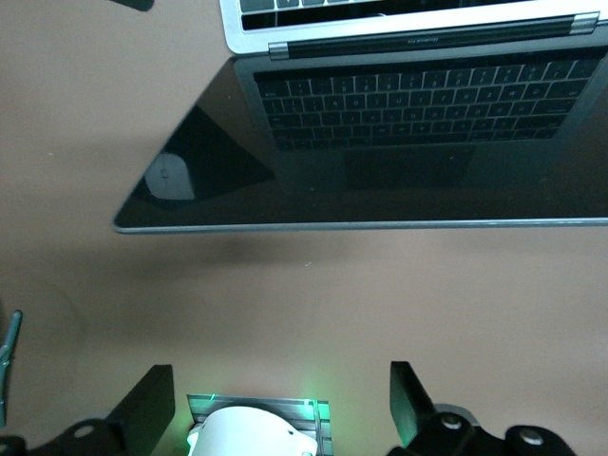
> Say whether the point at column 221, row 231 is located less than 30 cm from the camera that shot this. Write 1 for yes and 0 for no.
1
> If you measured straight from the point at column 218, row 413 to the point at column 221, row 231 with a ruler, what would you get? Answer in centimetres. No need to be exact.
45 cm
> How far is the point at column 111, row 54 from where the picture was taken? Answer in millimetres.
313 mm
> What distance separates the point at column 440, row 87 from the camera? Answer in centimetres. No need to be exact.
21 cm
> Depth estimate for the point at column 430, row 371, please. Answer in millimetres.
430 mm
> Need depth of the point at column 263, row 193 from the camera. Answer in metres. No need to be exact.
0.15 m
